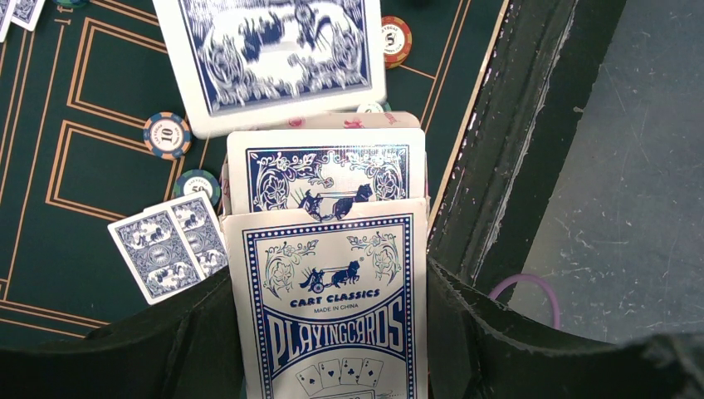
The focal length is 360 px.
Prompt: Set the gripper width for the blue-backed card at 319,170: how wide is it? (Unit: metres)
Response: 0.028 m

Prompt: I need the length of the blue-backed card at 319,170. (Unit: metres)
Response: 0.061 m

Prompt: What's the depth to the chip at 167,130? (Unit: metres)
Response: 0.312 m

Prompt: Let me know the depth of the blue-and-white playing-card box at 329,278. (Unit: metres)
Response: 0.114 m

